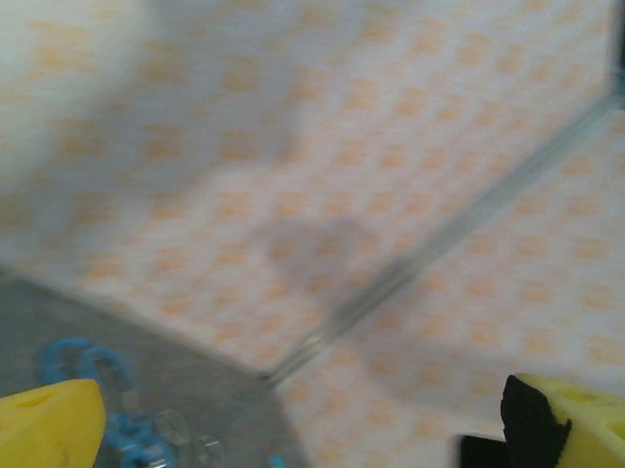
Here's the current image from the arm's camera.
which farther pixel 484,239 or pixel 442,458	pixel 484,239
pixel 136,131 / pixel 268,448 distance (millimeters)	523
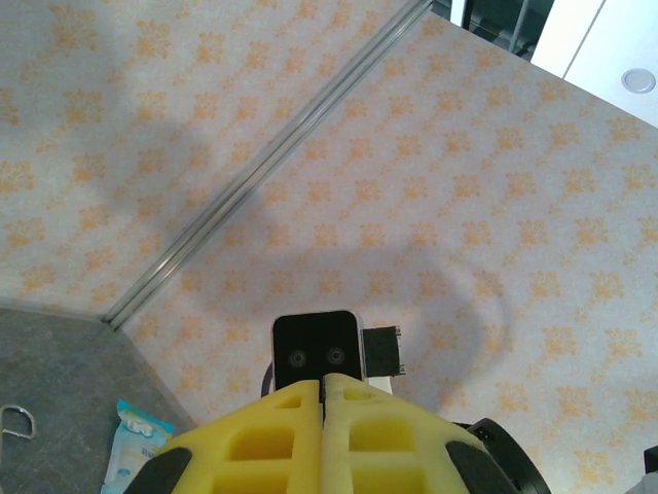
which farther pixel 229,79 or pixel 121,300	pixel 121,300
pixel 229,79 / pixel 77,184 distance (millimeters)	278
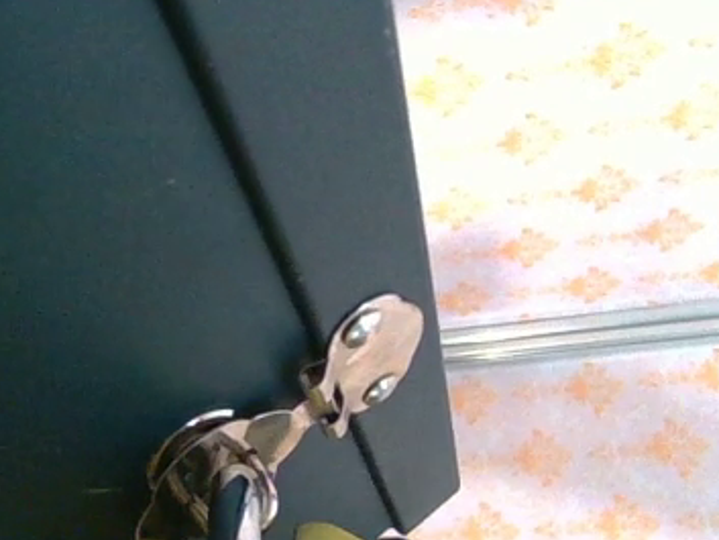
which farther pixel 581,25 or pixel 530,524	pixel 530,524
pixel 581,127 / pixel 479,123 distance (millimeters)	79
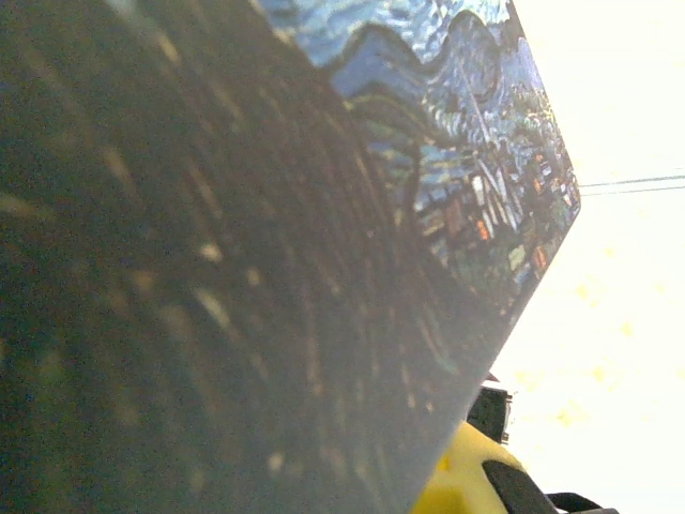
which farther pixel 581,129 or pixel 657,75	pixel 581,129
pixel 657,75 / pixel 674,389 distance (millimeters)	473
